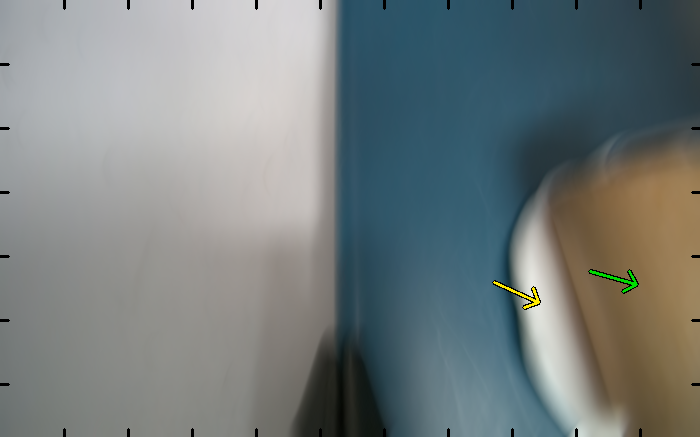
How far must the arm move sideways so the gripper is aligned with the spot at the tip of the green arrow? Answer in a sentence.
The horizontal offset in the image from the tool tip to the spot at the tip of the green arrow is 8.7 cm right.
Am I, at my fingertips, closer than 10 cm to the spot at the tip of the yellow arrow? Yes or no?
Yes
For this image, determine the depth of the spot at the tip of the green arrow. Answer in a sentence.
The camera's distance to the spot at the tip of the green arrow comes out to 7.3 cm.
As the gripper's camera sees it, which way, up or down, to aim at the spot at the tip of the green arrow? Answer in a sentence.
In image space, the end effector points at the spot at the tip of the green arrow after moving up.
